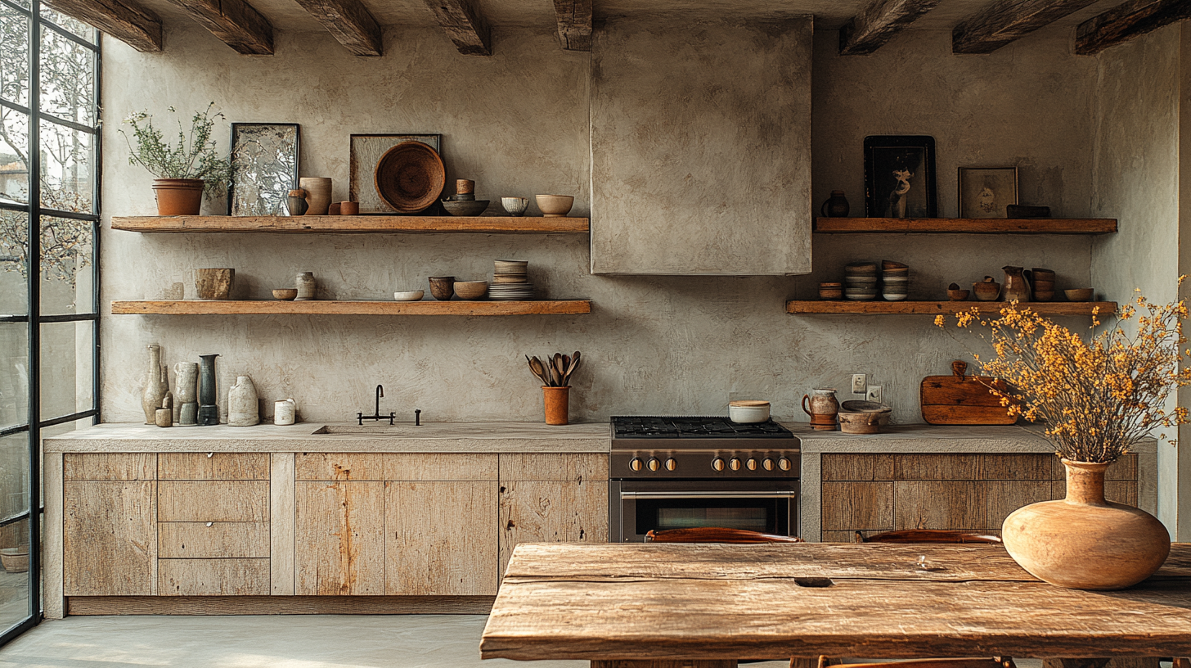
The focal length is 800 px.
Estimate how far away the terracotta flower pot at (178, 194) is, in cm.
408.2
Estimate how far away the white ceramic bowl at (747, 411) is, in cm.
405.1
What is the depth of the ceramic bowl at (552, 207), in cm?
410.9
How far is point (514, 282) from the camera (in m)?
4.156
